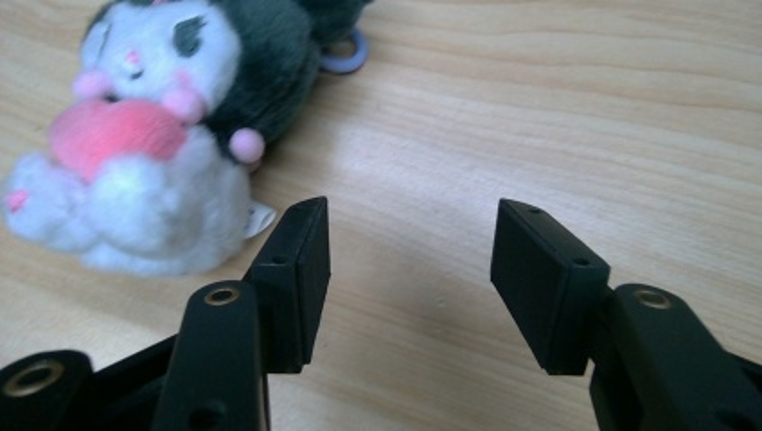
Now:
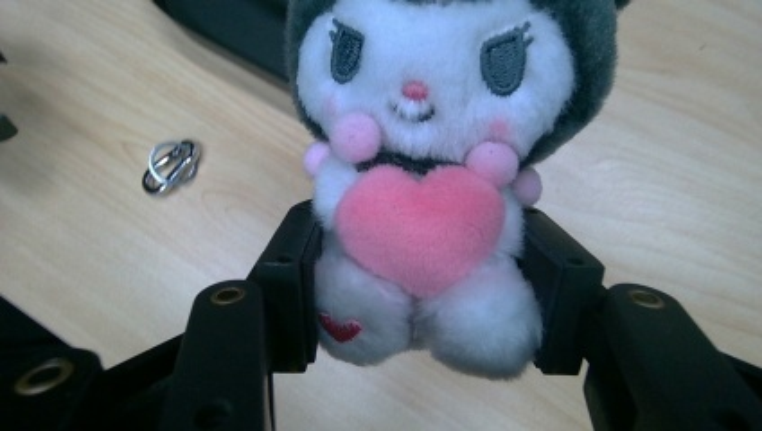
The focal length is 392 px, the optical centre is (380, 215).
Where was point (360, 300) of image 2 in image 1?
moved
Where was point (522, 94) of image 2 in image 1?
moved
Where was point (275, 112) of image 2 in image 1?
out of view
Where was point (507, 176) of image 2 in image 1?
moved
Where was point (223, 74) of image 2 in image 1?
out of view
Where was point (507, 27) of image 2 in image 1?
moved
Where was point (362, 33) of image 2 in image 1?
moved
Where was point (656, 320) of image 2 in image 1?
on the gripper
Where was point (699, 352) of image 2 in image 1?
on the gripper
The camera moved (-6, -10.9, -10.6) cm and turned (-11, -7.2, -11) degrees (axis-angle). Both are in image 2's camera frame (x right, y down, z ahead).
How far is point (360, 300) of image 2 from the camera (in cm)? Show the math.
Match in image 1: it moved, so can't triangulate
Estimated depth: about 7.7 cm
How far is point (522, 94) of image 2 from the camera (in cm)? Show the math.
Match in image 1: it moved, so can't triangulate
Estimated depth: about 7.0 cm
